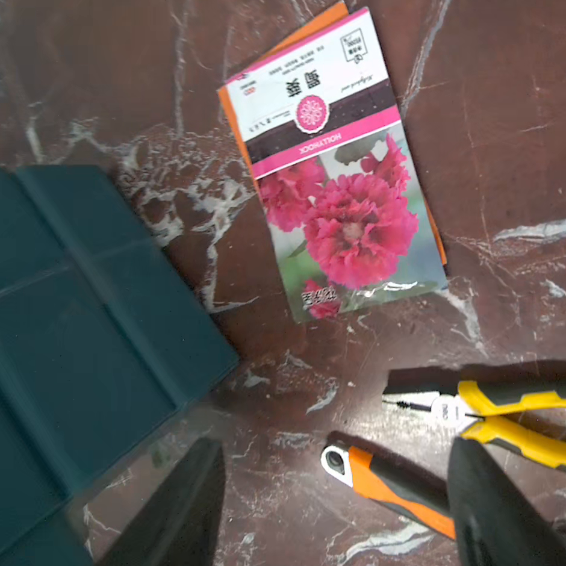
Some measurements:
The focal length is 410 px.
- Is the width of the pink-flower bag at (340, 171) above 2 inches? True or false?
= true
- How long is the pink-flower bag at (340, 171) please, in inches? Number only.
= 7.2
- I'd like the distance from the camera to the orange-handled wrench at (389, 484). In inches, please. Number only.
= 11.3
